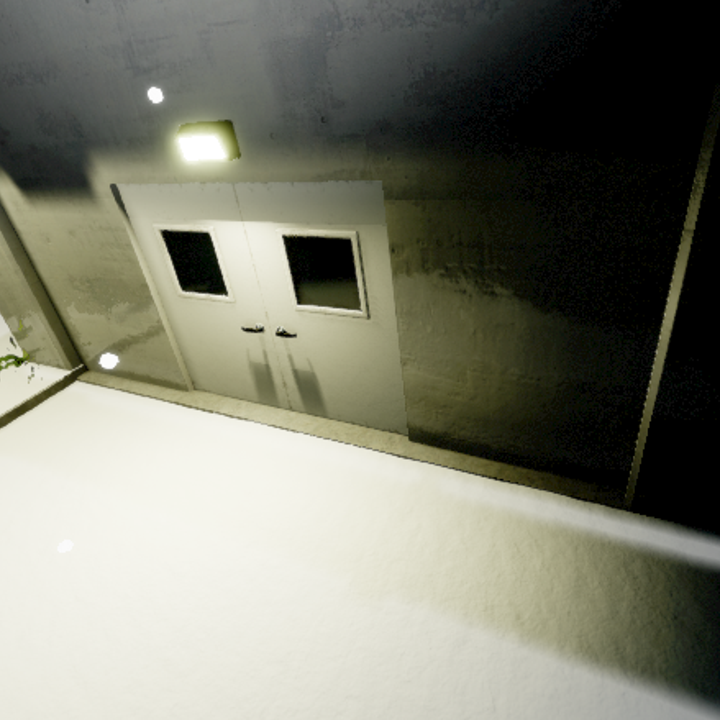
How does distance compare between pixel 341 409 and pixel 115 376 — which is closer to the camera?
pixel 341 409

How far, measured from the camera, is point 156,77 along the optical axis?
4491mm

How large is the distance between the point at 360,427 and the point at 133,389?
3255 mm

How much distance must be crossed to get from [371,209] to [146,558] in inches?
136

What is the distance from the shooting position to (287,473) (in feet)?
16.8

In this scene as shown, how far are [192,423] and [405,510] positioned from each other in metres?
2.91

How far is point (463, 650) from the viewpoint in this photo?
334 cm

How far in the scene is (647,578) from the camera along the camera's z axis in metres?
3.61

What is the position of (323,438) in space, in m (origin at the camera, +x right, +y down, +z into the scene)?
(-0.38, 0.85, 5.50)

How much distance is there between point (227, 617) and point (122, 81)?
14.6 ft

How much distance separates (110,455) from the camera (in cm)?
578

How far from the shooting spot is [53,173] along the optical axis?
5.70 meters

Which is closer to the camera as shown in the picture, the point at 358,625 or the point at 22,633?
the point at 358,625

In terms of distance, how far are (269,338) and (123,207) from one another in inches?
77.6

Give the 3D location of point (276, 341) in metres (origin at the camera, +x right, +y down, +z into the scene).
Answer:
(-0.87, -0.16, 5.53)

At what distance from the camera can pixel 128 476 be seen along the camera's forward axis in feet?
17.8

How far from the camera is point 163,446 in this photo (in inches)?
227

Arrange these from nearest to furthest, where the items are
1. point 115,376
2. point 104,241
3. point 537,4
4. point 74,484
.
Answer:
1. point 537,4
2. point 74,484
3. point 104,241
4. point 115,376

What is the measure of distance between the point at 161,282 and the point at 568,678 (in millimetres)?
5288

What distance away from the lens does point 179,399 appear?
6536 millimetres

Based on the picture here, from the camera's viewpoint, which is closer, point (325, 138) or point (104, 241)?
point (325, 138)

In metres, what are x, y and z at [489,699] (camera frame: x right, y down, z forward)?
(0.80, 2.10, 3.05)

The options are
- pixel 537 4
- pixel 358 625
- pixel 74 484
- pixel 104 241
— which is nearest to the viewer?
pixel 537 4
